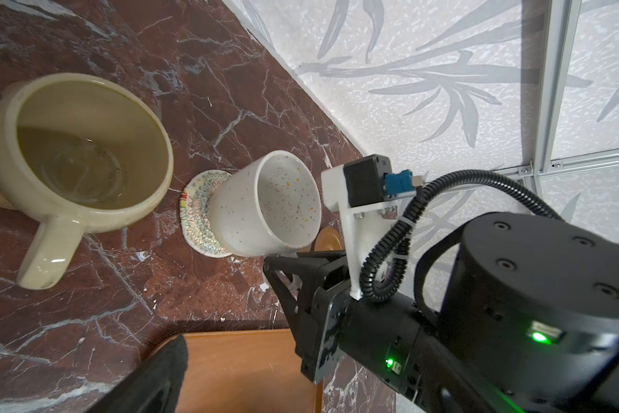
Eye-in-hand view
Tell me which is closer to the gripper: the squat beige cup at (77, 150) or the white cup at (285, 226).
(A) the white cup (B) the squat beige cup

(A)

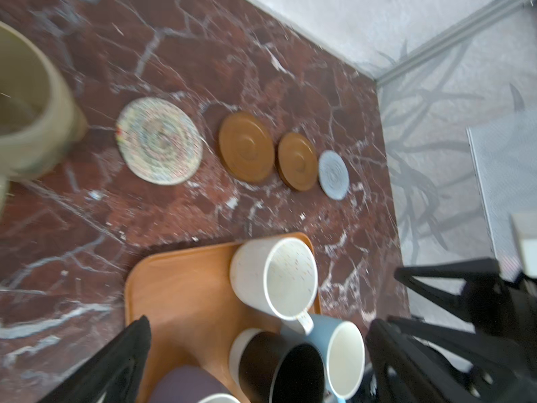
Tell me which is closer to the gripper: the white cup at (280, 298) or the brown disc at (246, 146).
(A) the white cup (B) the brown disc

(A)

